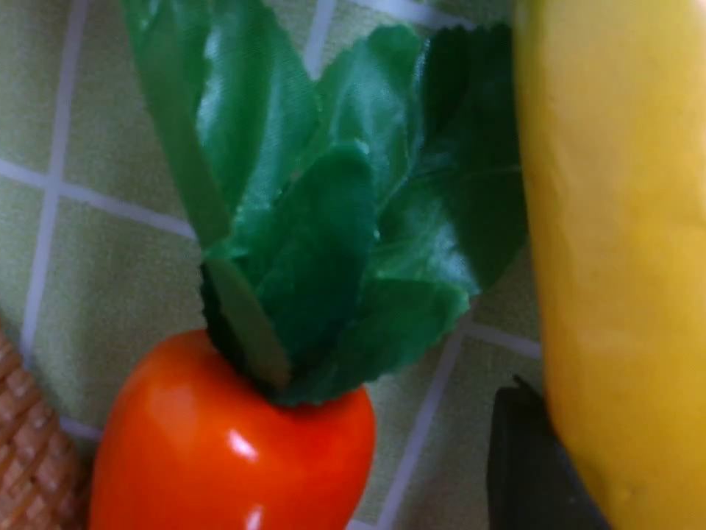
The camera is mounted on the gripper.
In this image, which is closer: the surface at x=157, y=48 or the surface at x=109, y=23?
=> The surface at x=157, y=48 is the nearer one.
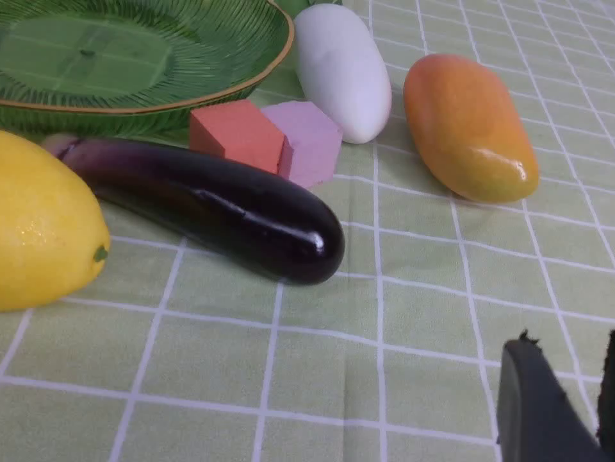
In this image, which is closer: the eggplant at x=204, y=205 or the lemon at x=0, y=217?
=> The lemon is the nearer one.
